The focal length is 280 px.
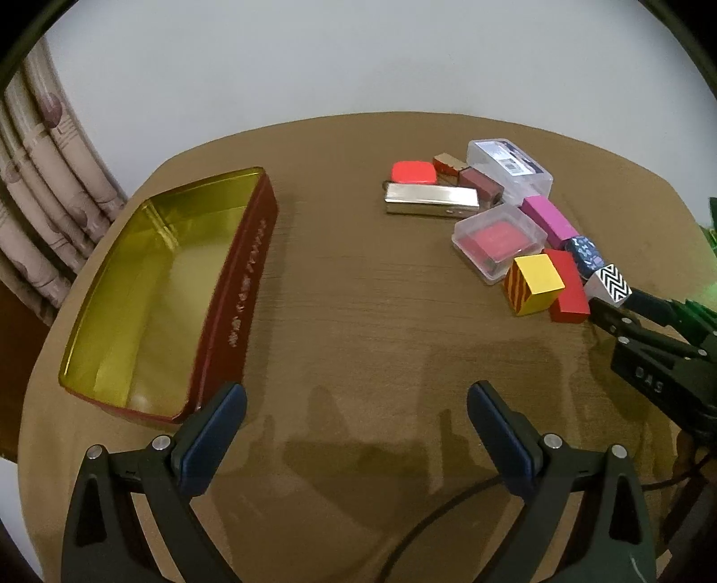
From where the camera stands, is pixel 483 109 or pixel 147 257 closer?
pixel 147 257

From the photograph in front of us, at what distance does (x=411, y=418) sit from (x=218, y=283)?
13.9cm

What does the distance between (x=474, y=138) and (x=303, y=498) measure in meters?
0.459

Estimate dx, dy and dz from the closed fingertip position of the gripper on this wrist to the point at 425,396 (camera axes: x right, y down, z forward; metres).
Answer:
(0.041, 0.020, 0.022)

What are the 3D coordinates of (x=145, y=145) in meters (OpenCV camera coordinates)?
(-0.522, -0.392, 0.443)

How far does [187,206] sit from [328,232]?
172 mm

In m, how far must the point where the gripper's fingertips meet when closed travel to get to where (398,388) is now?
0.040

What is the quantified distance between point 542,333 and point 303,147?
1.232 ft

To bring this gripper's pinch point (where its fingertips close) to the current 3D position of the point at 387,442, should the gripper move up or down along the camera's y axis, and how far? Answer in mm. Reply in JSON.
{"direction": "down", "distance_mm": 43}

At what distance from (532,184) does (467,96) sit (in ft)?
1.052

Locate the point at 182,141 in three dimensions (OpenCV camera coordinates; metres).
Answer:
(-0.399, -0.372, 0.456)

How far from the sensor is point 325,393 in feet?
0.528

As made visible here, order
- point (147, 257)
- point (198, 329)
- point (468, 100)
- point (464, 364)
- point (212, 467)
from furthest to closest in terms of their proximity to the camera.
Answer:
1. point (468, 100)
2. point (147, 257)
3. point (198, 329)
4. point (464, 364)
5. point (212, 467)

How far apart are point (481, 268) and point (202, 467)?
0.199m

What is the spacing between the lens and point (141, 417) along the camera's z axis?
0.111 m

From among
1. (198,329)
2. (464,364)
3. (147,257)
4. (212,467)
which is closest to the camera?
(212,467)

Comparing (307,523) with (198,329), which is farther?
(198,329)

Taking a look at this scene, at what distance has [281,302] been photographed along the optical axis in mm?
201

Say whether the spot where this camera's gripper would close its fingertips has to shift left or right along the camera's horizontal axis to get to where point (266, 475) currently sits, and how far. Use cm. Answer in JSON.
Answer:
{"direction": "left", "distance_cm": 5.4}

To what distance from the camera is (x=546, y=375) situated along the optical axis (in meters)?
0.145

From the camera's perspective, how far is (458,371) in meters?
0.157

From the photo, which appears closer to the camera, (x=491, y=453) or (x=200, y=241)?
(x=491, y=453)

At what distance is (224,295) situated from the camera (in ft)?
0.511

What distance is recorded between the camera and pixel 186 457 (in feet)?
0.186

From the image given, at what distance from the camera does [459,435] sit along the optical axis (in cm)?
13.6

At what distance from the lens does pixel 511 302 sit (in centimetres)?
17.5

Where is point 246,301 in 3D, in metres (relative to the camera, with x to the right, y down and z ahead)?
(-0.079, -0.002, 0.187)
